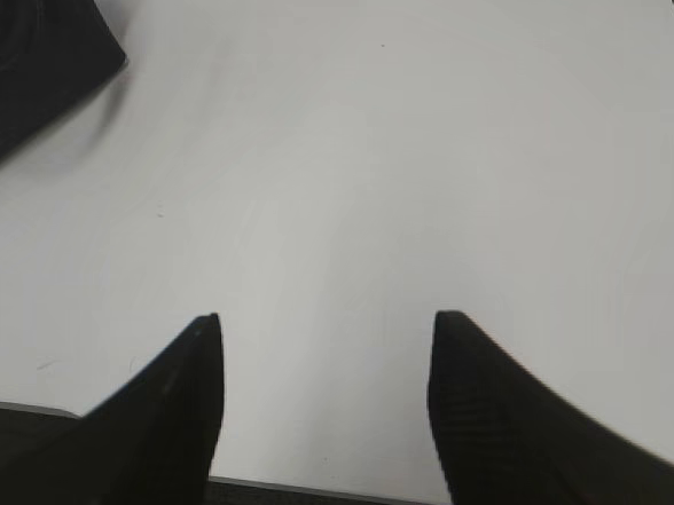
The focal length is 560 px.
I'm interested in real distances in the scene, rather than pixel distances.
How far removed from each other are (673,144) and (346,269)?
0.287m

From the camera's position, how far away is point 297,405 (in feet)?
1.090

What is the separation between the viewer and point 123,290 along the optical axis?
1.219 feet

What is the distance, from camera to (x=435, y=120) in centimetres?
46.2

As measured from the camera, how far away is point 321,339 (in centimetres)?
35.6

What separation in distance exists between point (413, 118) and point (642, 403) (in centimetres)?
26.3

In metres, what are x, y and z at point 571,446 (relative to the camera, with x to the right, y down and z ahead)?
(0.030, 0.025, 0.074)

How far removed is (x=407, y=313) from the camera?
1.202 ft

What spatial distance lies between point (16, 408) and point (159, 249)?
4.99 inches

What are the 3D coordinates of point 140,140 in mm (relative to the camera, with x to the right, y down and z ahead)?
(-156, -89, 445)

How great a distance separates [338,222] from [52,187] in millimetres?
214

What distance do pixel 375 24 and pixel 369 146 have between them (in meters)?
0.157

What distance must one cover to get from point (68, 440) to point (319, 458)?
10.22 inches

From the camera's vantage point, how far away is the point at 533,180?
429 mm

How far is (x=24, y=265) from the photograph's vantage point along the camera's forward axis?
0.380m

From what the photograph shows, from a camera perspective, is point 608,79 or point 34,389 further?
point 608,79

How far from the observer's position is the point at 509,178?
0.430 meters

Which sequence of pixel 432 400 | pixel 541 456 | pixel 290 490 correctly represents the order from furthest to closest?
pixel 290 490, pixel 432 400, pixel 541 456

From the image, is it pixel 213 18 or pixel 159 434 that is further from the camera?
pixel 213 18

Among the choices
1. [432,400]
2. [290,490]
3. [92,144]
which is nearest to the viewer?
[432,400]

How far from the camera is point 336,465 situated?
0.315 m

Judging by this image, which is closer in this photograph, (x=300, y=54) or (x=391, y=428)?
(x=391, y=428)

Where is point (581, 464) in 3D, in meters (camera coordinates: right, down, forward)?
(0.030, 0.026, 0.070)
